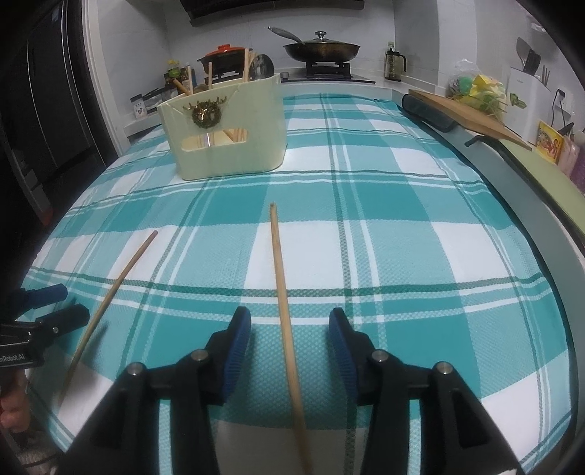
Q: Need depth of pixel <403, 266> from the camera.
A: Its depth is about 168 millimeters.
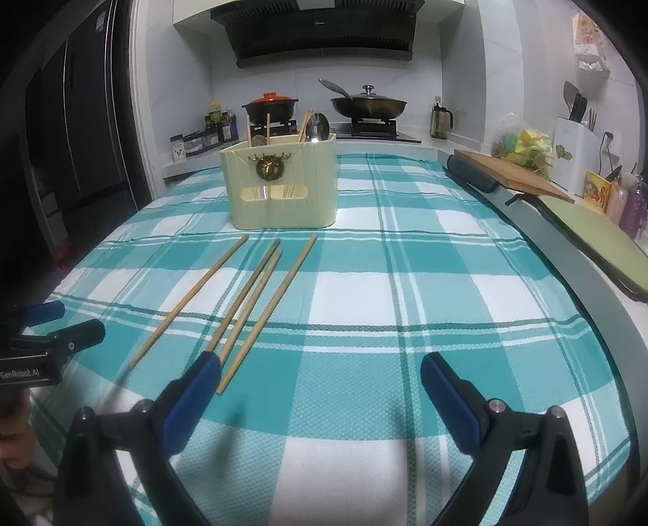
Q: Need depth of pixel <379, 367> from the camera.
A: Its depth is about 175 millimeters.
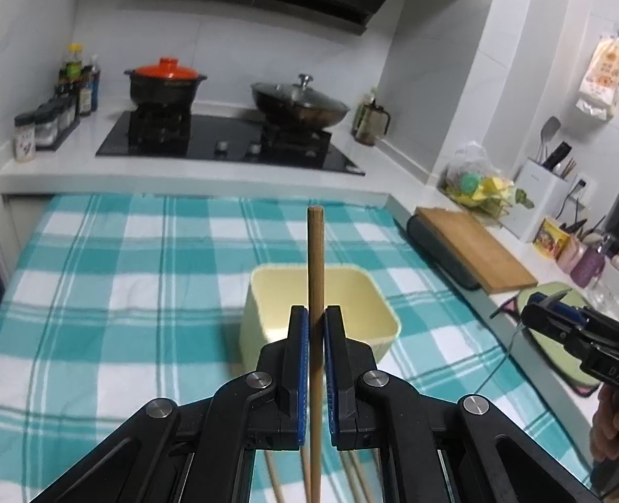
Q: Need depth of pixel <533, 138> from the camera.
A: Its depth is about 852 millimeters.
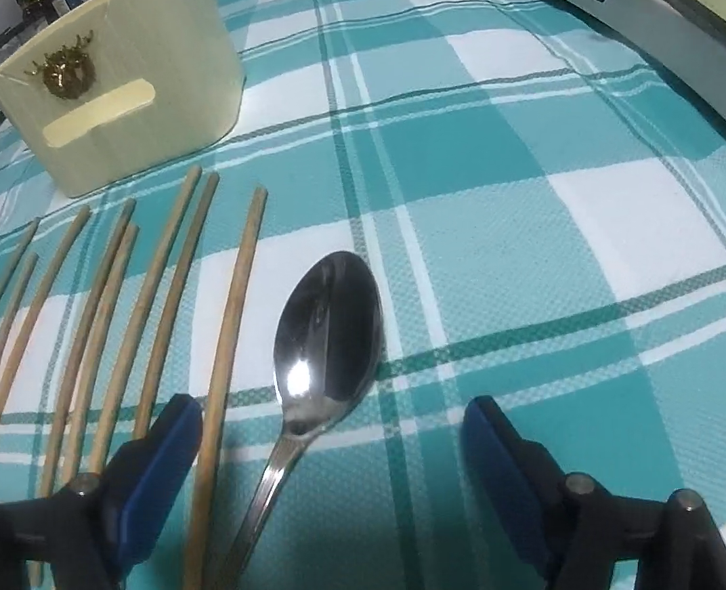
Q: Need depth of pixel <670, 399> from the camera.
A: Its depth is about 119 millimeters.
